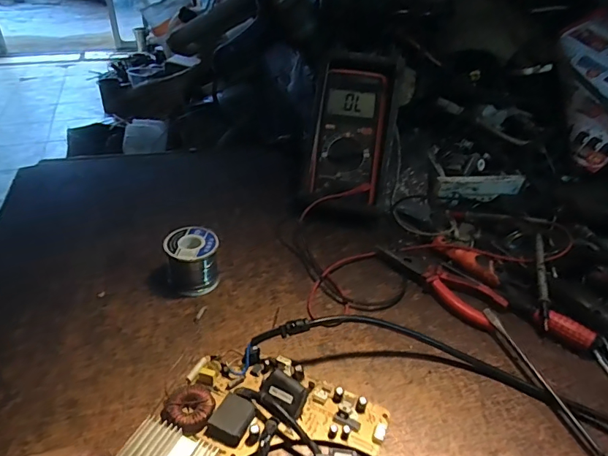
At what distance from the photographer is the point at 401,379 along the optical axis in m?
0.390

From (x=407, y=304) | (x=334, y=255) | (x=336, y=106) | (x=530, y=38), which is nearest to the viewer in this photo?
(x=407, y=304)

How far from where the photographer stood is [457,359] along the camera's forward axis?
0.407 metres

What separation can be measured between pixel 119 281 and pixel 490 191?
1.641 ft

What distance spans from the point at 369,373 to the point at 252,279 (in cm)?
15.9

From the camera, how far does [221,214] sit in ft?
1.871

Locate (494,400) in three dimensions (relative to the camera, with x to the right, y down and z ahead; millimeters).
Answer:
(165, 150, 384)

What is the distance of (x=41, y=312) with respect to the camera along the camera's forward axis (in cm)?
41.6

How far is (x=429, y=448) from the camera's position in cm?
34.2

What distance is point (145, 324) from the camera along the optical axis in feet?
1.351

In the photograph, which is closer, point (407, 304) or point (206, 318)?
point (206, 318)

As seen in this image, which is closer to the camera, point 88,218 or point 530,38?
point 88,218

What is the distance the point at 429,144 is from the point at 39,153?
240.3 centimetres

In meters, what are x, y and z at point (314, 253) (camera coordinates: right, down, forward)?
(0.012, 0.030, 0.516)

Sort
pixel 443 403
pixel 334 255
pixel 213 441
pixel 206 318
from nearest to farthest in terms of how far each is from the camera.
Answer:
pixel 213 441
pixel 443 403
pixel 206 318
pixel 334 255

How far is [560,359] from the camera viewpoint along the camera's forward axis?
43.2 centimetres

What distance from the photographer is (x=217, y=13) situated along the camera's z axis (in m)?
1.618

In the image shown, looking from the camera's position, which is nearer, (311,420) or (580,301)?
(311,420)

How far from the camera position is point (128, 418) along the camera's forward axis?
34.0 centimetres

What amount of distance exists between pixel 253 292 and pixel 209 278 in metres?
0.049

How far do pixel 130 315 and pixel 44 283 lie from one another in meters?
0.105

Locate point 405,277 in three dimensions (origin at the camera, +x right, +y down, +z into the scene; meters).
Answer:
(0.116, 0.056, 0.503)

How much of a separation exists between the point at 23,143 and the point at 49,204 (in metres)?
2.362
